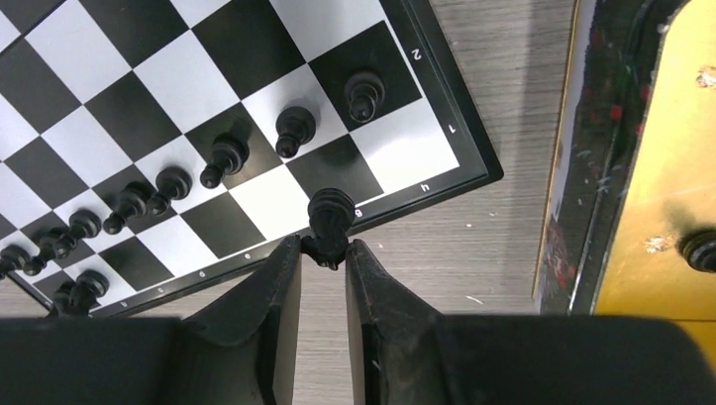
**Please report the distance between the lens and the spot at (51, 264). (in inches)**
Its depth is about 9.1 in.

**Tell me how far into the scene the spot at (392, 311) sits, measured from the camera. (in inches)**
Depth: 3.3 in.

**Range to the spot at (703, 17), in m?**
The spot at (703, 17) sits about 0.148 m away.

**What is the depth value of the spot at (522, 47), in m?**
Its depth is about 0.162 m.

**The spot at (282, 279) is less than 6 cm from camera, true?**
nope

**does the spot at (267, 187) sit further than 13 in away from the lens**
nope

